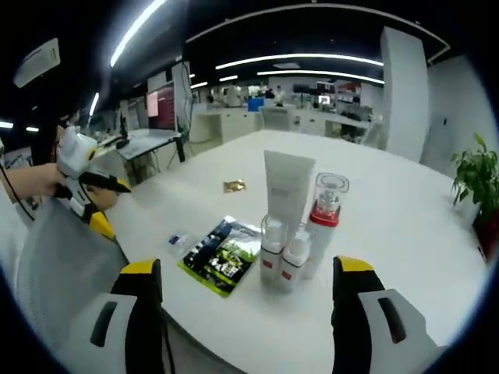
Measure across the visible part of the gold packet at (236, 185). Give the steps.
Physical span ≈ 6.4 cm
Opposite edges: (224, 187), (244, 184)
Apparent span = √((244 − 224)² + (187 − 184)²) = 20 px
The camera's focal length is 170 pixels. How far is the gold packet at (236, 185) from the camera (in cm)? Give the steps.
Distance from the camera = focal length × physical span / apparent span = 170 × 6.4 / 20 = 54.4 cm
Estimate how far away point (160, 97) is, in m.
0.627
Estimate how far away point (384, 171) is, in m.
0.537
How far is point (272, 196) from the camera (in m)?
0.203
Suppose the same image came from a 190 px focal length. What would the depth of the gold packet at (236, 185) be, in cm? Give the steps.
Distance from the camera = focal length × physical span / apparent span = 190 × 6.4 / 20 = 60.8 cm
